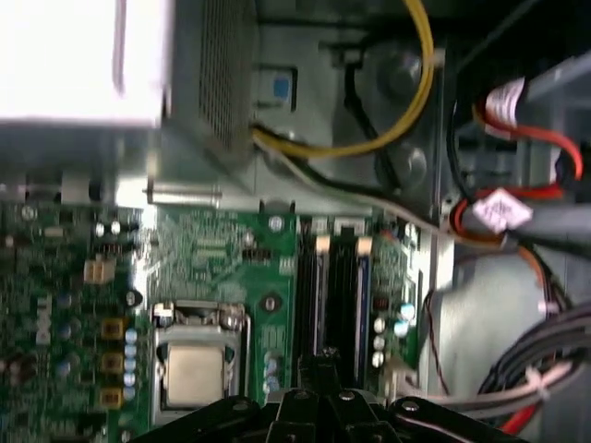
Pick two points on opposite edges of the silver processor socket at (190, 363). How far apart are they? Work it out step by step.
Physical span: about 4.9 cm
Endpoints: (154, 363), (248, 364)
Span in the image = sqrt((248 - 154)^2 + (364 - 363)^2) = 94 px
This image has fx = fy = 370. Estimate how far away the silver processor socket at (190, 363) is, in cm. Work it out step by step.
Distance from the camera = focal length * physical span / span in the image = 370 * 4.9 / 94 = 19.3 cm
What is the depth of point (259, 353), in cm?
19.8
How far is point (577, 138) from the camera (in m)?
0.196
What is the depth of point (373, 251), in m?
0.199
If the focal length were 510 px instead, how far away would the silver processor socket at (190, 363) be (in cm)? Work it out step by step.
Distance from the camera = focal length * physical span / span in the image = 510 * 4.9 / 94 = 26.6 cm
